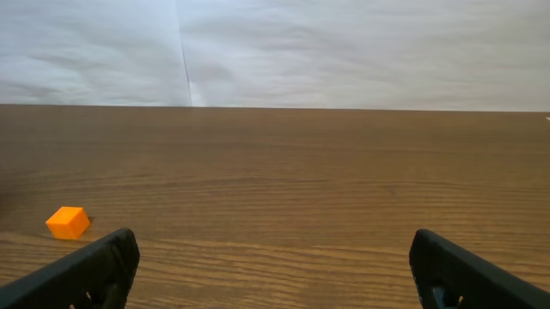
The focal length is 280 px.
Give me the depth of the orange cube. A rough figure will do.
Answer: 312 millimetres
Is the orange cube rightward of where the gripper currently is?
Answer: no
